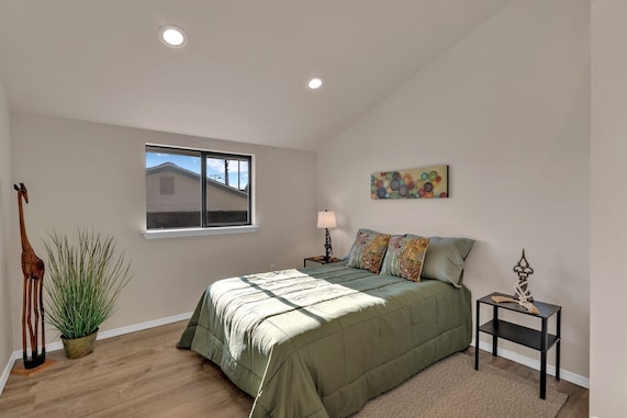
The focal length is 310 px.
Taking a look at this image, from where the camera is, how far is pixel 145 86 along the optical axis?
2704mm

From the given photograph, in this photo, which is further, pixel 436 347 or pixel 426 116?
pixel 426 116

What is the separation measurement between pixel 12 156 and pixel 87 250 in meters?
0.99

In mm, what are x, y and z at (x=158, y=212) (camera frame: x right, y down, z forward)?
(-1738, 37, 3529)

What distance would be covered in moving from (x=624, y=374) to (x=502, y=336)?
787 millimetres

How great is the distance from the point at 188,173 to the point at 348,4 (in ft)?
8.17

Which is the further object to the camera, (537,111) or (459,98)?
(459,98)

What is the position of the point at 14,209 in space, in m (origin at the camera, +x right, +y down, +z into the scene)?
(-2.53, 0.00, 2.67)

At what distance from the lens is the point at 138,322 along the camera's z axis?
3.26 meters

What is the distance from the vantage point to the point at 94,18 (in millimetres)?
2046

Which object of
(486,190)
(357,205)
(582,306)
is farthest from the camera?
(357,205)

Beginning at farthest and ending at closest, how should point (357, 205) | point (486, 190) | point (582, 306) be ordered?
1. point (357, 205)
2. point (486, 190)
3. point (582, 306)

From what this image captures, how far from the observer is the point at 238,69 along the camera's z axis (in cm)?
275

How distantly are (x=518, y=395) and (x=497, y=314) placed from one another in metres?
0.71

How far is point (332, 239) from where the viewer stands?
178 inches

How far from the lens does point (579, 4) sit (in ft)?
7.43

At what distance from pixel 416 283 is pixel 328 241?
1.76 metres

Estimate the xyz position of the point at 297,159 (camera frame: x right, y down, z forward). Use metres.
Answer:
(-0.23, -0.71, 4.52)

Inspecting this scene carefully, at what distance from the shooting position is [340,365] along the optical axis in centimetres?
188

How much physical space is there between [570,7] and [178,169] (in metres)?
3.89

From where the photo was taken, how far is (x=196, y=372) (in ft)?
8.03

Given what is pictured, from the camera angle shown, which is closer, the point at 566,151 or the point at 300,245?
the point at 566,151

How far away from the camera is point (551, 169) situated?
242cm
